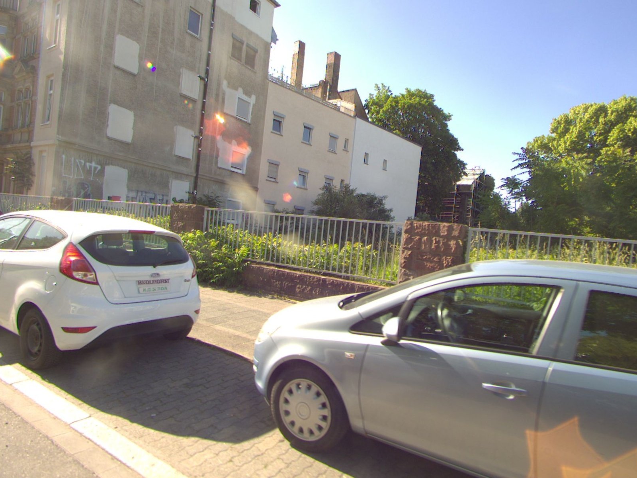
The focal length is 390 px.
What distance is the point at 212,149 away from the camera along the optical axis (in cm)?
2698

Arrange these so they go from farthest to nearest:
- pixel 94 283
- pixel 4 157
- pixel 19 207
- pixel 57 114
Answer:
pixel 4 157, pixel 57 114, pixel 19 207, pixel 94 283

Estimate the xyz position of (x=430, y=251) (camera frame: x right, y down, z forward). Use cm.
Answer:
(191, 20, 661)

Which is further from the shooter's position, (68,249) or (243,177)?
(243,177)

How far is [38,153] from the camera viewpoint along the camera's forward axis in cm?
2089

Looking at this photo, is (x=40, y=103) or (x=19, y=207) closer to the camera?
(x=19, y=207)

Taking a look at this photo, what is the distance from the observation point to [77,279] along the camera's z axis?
3695 mm

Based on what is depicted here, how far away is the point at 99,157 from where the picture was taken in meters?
21.3

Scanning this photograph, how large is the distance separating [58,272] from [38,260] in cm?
34

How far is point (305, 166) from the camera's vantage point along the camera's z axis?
33618mm

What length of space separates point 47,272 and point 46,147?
20.2 metres

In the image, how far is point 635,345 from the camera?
1881mm

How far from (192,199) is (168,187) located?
156 cm

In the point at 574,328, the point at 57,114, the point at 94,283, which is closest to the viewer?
the point at 574,328

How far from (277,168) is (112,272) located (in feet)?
94.1

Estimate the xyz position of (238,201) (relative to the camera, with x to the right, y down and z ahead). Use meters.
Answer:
(-5.85, -2.61, 29.15)

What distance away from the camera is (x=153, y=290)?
13.5 feet

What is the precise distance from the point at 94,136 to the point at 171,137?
4381mm

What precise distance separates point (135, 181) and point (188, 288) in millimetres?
20854

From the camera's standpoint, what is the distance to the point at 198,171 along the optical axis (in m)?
26.1

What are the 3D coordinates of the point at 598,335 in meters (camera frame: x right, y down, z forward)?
(1.46, 0.49, 1.98)

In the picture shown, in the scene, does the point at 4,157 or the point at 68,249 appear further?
the point at 4,157

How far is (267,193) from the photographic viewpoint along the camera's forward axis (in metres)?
31.2
